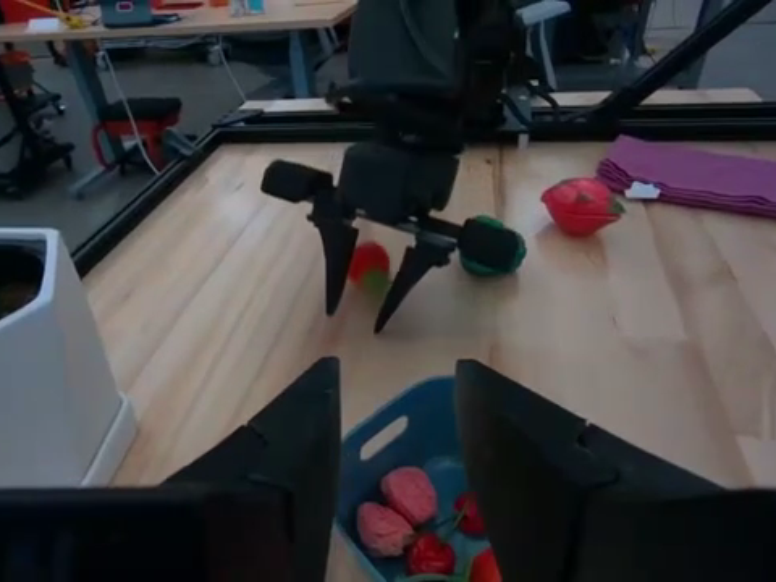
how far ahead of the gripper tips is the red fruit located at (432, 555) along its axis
9.4 cm
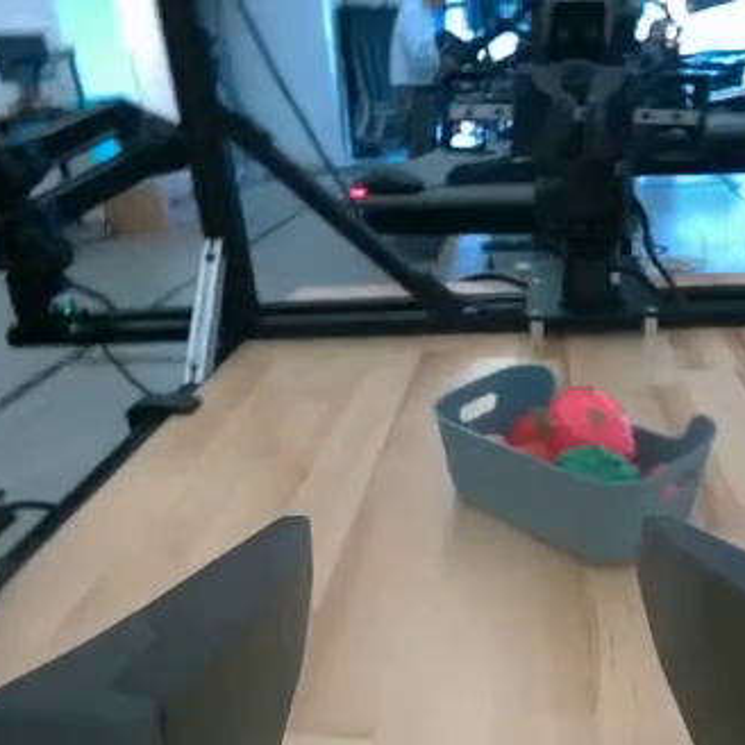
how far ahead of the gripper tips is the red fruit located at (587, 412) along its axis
30.6 cm
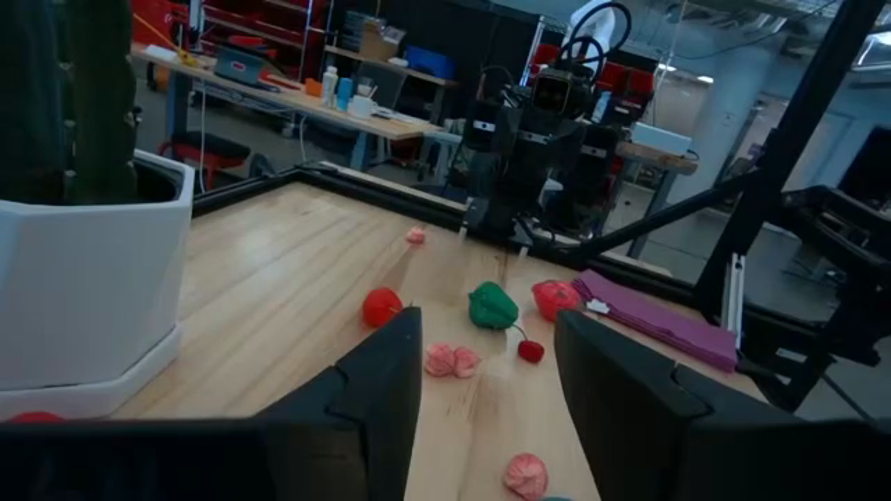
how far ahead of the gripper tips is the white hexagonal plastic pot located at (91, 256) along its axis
12.0 cm
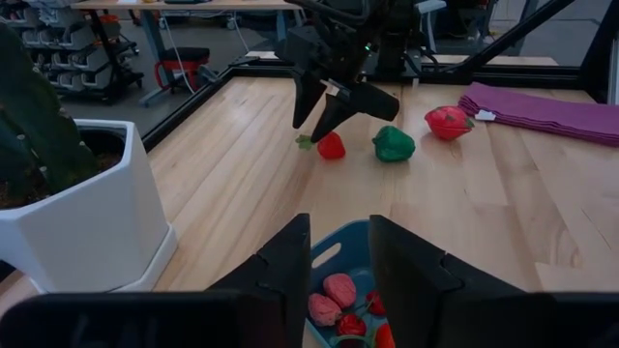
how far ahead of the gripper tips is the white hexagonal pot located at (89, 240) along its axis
11.3 cm
